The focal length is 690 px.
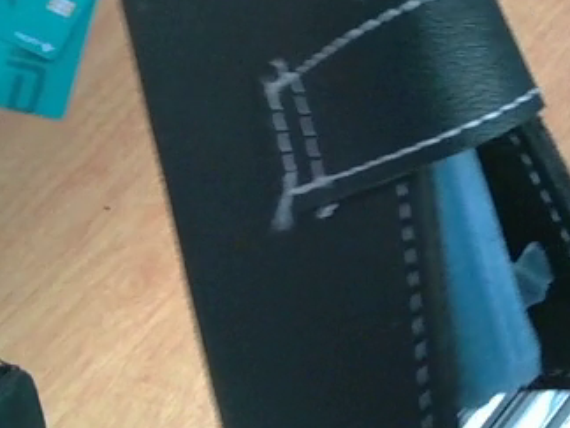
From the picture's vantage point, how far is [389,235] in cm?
9.0

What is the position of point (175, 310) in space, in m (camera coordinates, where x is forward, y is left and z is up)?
(0.330, 0.050, -0.044)

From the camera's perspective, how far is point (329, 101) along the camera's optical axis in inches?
3.76

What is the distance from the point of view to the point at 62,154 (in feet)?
1.10

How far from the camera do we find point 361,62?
0.09m

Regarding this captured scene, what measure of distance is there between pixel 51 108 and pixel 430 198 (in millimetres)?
286

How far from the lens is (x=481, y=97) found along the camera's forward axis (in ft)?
0.27

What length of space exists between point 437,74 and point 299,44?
24 millimetres

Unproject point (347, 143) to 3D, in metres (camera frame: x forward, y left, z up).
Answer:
(0.094, -0.009, 0.010)

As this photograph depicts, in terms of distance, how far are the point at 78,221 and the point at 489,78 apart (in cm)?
27.9

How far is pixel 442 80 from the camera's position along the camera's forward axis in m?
0.08

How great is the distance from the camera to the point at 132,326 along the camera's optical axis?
0.33 metres

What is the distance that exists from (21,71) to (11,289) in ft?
0.34

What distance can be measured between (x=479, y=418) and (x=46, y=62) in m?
0.27

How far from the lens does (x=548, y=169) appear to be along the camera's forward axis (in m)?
0.09

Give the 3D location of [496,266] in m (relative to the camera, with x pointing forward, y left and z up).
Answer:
(0.089, -0.028, -0.007)

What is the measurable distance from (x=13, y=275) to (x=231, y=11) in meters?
0.25

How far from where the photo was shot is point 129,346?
0.33 metres
